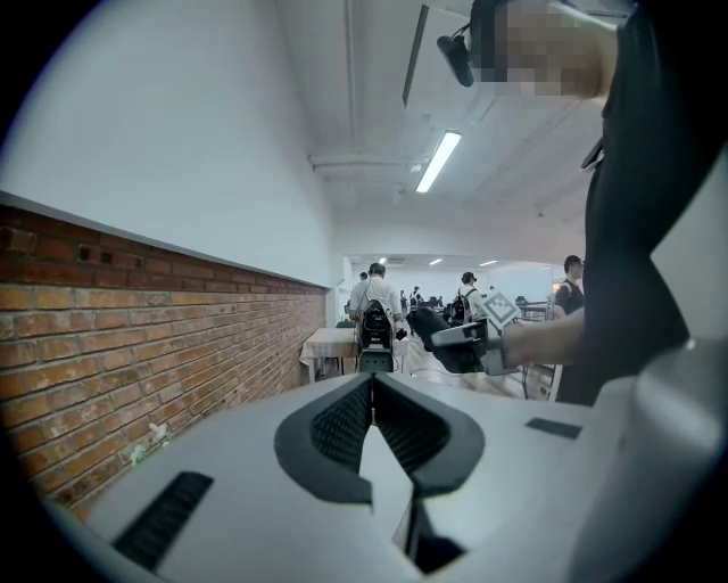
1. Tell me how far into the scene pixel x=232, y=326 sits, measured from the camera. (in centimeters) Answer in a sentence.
Measured from the camera, pixel x=232, y=326 is 80.3 centimeters away.
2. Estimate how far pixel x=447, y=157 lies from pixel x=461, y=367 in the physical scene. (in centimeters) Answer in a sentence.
Pixel x=447, y=157 lies at a distance from pixel x=461, y=367 of about 232.8 centimeters.
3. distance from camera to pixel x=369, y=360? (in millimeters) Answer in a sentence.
From where the picture was taken, pixel x=369, y=360 is about 1490 millimeters away.
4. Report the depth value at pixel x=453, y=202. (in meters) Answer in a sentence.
The camera sees pixel x=453, y=202 at a depth of 3.498 meters.
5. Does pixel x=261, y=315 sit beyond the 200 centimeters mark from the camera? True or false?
False.
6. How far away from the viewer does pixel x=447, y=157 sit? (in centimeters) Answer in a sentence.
Pixel x=447, y=157 appears at a camera distance of 164.9 centimeters.
